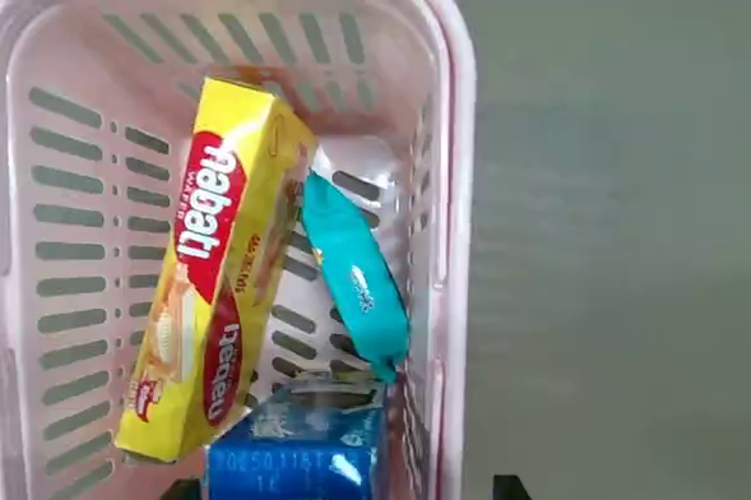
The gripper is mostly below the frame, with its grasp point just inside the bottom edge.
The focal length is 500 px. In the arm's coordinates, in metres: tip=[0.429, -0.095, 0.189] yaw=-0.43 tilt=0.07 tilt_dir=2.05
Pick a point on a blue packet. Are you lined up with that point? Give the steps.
Blue packet: at (298, 471)
Where the gripper would land: (356, 463)
Error right in the picture ~ -0.020 m
Error up in the picture ~ -0.002 m
Picture right, in the arm's axes = (cos(yaw), sin(yaw)) = (cos(-0.43), sin(-0.43)) = (0.909, -0.417)
Picture up, in the arm's axes = (-sin(yaw), cos(yaw)) = (0.417, 0.909)
Move = error right * picture right + error up * picture up = -0.020 * (0.909, -0.417) + (-0.002) * (0.417, 0.909) = (-0.019, 0.007) m
Target = tip + move = (0.429, -0.095) + (-0.019, 0.007) = (0.410, -0.088) m
Distance to move = sqrt((-0.019)**2 + 0.007**2) = 0.02025 m
Lined up (within 0.02 m)? 0.02025 >= 0.02, so no
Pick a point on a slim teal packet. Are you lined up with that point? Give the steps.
Slim teal packet: at (344, 246)
Where the gripper would land: (356, 463)
Error right in the picture ~ -0.019 m
Error up in the picture ~ 0.079 m
Picture right, in the arm's axes = (cos(yaw), sin(yaw)) = (cos(-0.43), sin(-0.43)) = (0.909, -0.417)
Picture up, in the arm's axes = (-sin(yaw), cos(yaw)) = (0.417, 0.909)
Move = error right * picture right + error up * picture up = -0.019 * (0.909, -0.417) + 0.079 * (0.417, 0.909) = (0.016, 0.080) m
Target = tip + move = (0.429, -0.095) + (0.016, 0.080) = (0.445, -0.015) m
Distance to move = sqrt(0.016**2 + 0.080**2) = 0.082 m
Lined up (within 0.02 m)? 0.082 >= 0.02, so no
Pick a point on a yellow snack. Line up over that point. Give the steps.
Yellow snack: at (251, 148)
Where the gripper would land: (356, 463)
Error right in the picture ~ -0.058 m
Error up in the picture ~ 0.126 m
Picture right, in the arm's axes = (cos(yaw), sin(yaw)) = (cos(-0.43), sin(-0.43)) = (0.909, -0.417)
Picture up, in the arm's axes = (-sin(yaw), cos(yaw)) = (0.417, 0.909)
Move = error right * picture right + error up * picture up = -0.058 * (0.909, -0.417) + 0.126 * (0.417, 0.909) = (0.000, 0.139) m
Target = tip + move = (0.429, -0.095) + (0.000, 0.139) = (0.429, 0.044) m
Distance to move = sqrt(0.000**2 + 0.139**2) = 0.139 m
Lined up before moving (within 0.02 m)? 0.139 >= 0.02, so no
